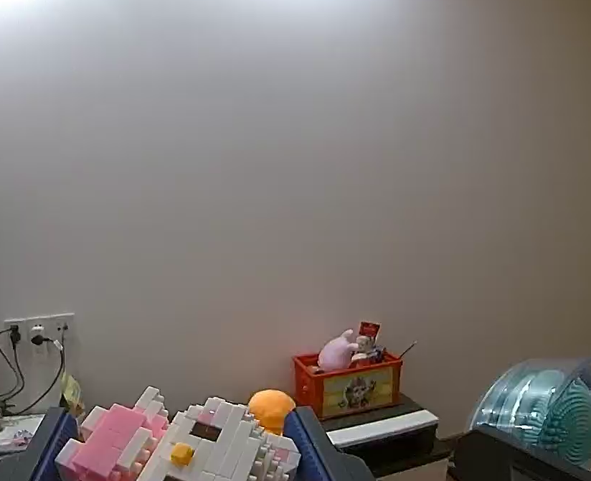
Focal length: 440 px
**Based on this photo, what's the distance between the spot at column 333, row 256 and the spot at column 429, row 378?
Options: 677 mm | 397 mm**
677 mm

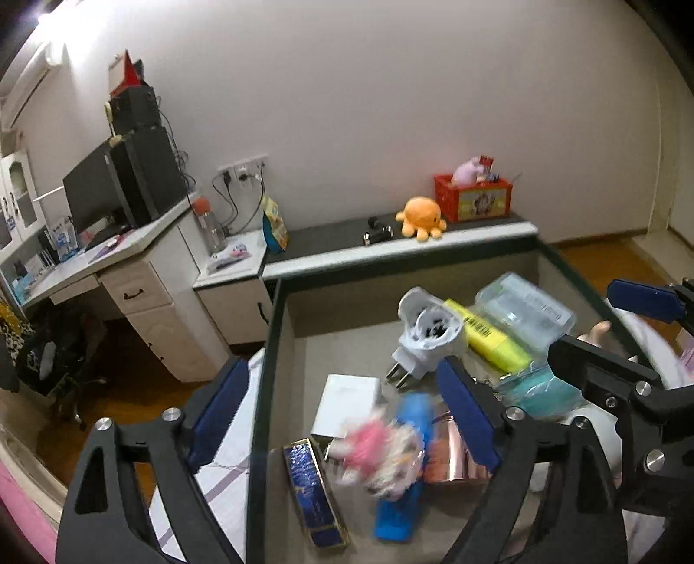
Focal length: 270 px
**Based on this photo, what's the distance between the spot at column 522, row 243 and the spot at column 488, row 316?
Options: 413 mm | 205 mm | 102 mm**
102 mm

